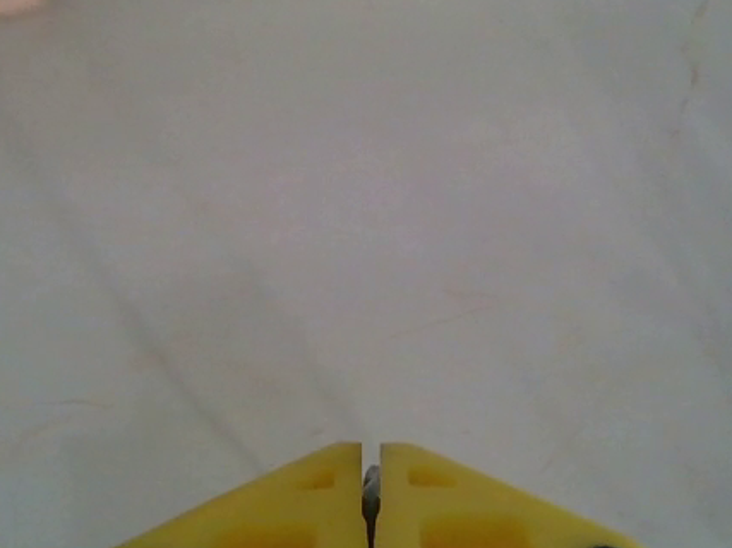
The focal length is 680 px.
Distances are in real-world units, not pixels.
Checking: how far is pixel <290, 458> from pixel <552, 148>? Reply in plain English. The distance from pixel <290, 458> to pixel <552, 148> is 10.2 cm.
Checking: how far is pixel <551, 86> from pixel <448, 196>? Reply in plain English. The distance from pixel <551, 86> to pixel <448, 196> is 4.3 cm.
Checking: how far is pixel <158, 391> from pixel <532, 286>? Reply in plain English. The distance from pixel <158, 391> to pixel <532, 286> is 9.3 cm.
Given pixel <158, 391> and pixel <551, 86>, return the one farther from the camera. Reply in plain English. Depth comparison of pixel <158, 391> and pixel <551, 86>: the farther is pixel <551, 86>.
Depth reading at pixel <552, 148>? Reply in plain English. The z-distance from the camera to pixel <552, 148> is 17.6 cm.
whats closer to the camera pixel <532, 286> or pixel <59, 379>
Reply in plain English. In this photo, of pixel <532, 286> and pixel <59, 379>, the one closer to the camera is pixel <59, 379>.
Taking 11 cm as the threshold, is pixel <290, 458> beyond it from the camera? yes
